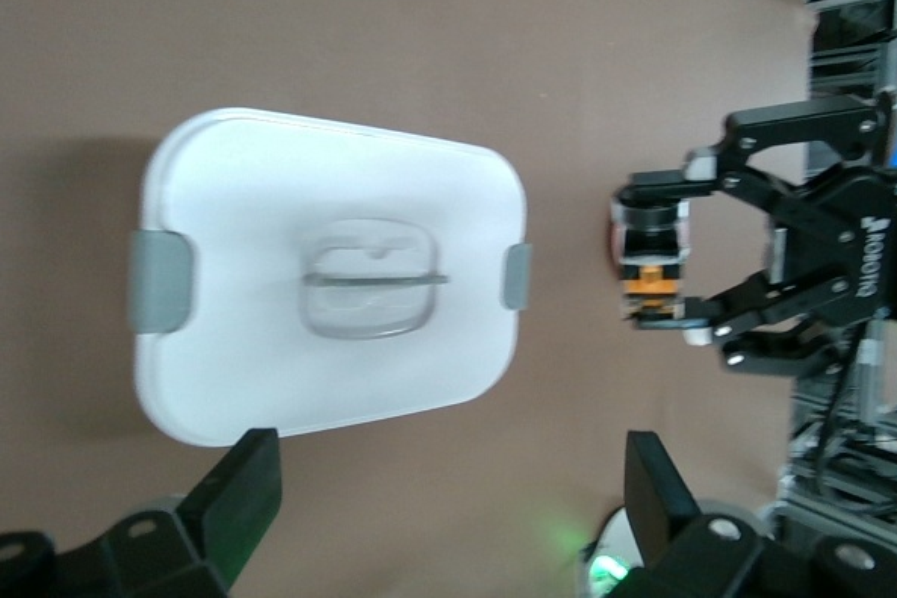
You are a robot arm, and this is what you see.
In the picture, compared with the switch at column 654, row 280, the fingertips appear lower.
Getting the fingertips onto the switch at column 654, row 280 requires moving 10.4 cm right, 2.5 cm up and 17.1 cm forward.
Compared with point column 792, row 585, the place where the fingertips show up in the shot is higher.
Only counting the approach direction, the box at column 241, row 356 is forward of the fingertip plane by 24.3 cm.
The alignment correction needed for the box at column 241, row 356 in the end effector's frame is 16.4 cm left and 4.0 cm down.
